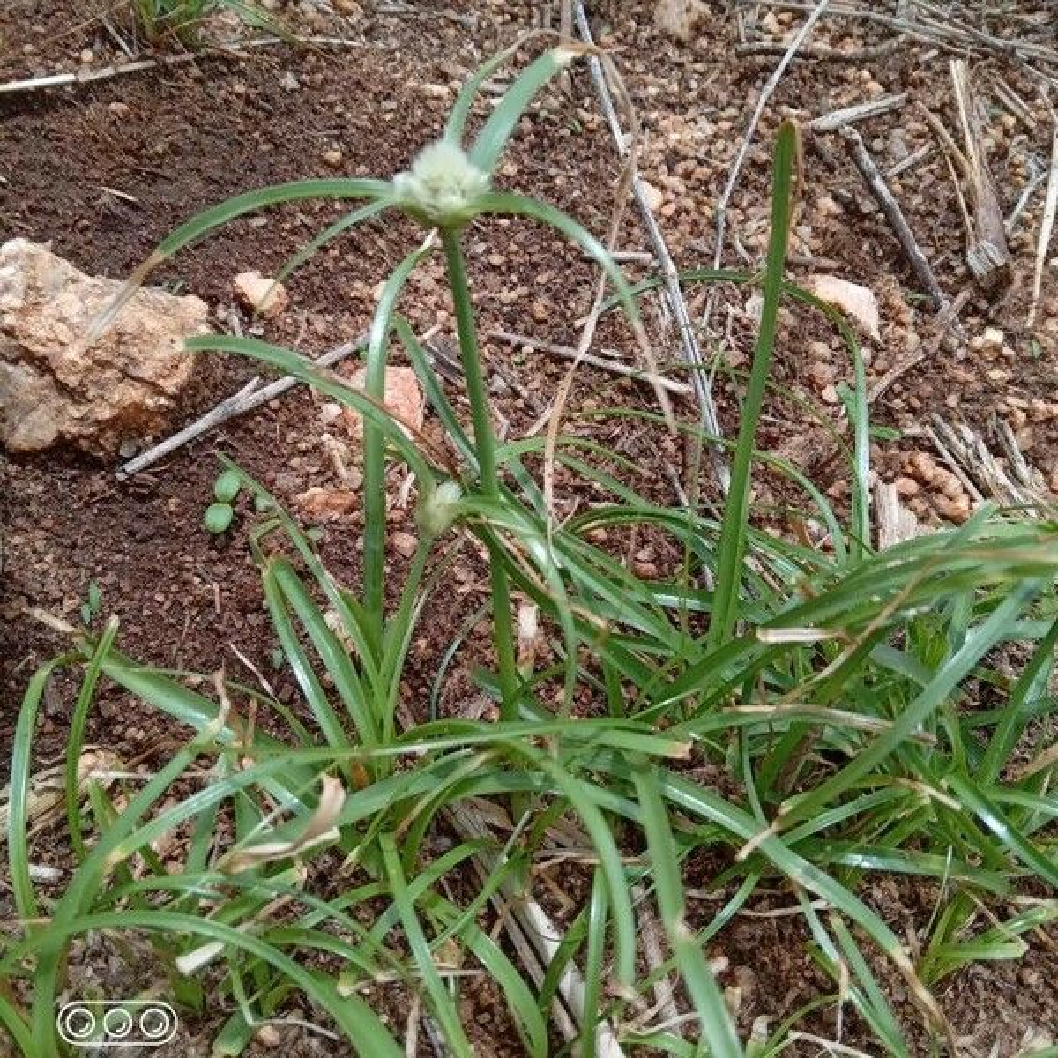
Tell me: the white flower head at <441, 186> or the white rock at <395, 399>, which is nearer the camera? The nearer one is the white flower head.
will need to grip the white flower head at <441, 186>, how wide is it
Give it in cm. That'd be about 1.1 cm.
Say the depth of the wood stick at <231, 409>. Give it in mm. Depth: 333 mm.
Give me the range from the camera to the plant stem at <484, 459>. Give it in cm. Approximately 25.2 cm.
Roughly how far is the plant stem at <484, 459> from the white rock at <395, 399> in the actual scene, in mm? I get 90 mm.
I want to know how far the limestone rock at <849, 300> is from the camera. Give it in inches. It's 14.4 in away.
